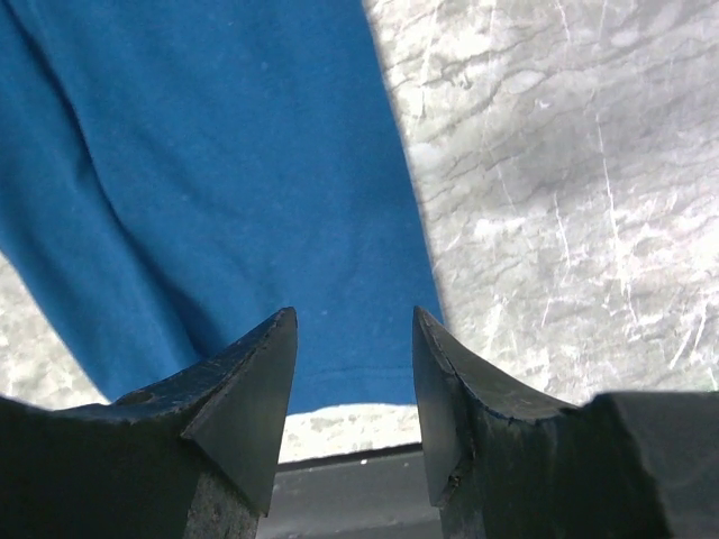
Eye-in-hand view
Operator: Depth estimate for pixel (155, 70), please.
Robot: 18.3cm
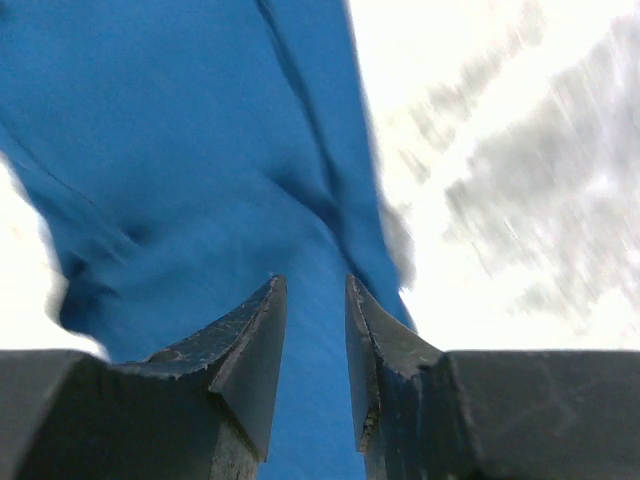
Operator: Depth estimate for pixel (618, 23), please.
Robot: 17.0cm
